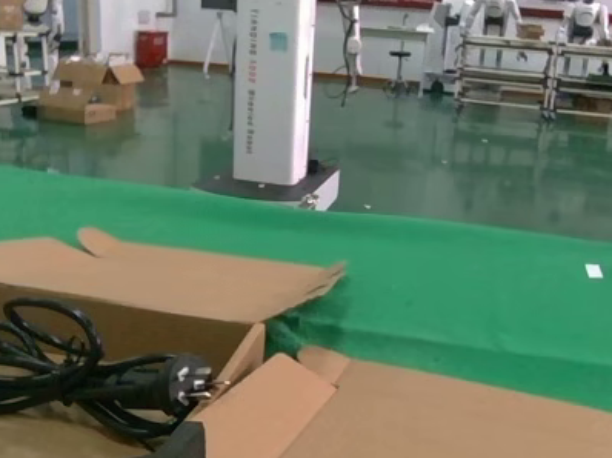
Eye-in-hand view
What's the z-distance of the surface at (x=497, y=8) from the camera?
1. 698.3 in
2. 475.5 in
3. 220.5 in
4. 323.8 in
3.
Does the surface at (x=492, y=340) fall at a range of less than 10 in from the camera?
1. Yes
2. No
2.
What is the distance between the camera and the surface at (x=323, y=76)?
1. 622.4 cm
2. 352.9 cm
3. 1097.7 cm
1.
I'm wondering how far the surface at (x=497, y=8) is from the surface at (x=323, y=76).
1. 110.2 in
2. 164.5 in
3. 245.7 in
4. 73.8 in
4.
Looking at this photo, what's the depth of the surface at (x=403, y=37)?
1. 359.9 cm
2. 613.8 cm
2.
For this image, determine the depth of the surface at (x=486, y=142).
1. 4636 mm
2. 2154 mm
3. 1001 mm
1.
